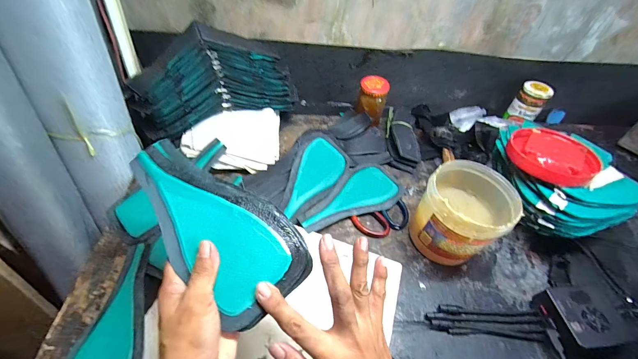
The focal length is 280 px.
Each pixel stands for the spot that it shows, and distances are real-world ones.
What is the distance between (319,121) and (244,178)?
0.823 ft

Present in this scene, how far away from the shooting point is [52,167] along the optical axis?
45.0 cm

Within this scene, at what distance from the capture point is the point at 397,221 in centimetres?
49.8

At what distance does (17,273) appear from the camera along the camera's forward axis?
494 millimetres

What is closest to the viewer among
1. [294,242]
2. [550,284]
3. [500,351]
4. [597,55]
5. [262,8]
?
[294,242]

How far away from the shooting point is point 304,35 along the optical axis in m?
0.595

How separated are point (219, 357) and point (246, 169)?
34.0cm

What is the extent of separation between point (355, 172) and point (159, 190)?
35.8 centimetres

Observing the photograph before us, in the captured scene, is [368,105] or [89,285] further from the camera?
[368,105]

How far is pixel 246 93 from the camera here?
551mm

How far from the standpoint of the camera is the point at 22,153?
16.32 inches

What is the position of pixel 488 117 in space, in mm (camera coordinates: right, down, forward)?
(386, -141, 634)

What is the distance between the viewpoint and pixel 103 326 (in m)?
0.348

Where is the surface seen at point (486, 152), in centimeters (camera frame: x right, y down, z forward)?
(33.2, -5.3, 55.3)

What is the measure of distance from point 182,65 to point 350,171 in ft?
1.172

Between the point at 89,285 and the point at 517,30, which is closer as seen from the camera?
the point at 89,285

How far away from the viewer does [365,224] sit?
0.491 meters

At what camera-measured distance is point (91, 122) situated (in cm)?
43.7

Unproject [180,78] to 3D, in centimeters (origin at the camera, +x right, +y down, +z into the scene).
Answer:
(-24.5, -17.8, 49.0)

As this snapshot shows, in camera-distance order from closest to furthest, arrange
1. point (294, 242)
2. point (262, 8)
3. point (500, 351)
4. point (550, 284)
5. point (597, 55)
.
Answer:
1. point (294, 242)
2. point (500, 351)
3. point (550, 284)
4. point (262, 8)
5. point (597, 55)

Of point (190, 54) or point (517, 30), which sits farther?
point (517, 30)

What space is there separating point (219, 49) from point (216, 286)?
0.423 metres

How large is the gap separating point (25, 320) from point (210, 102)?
0.616m
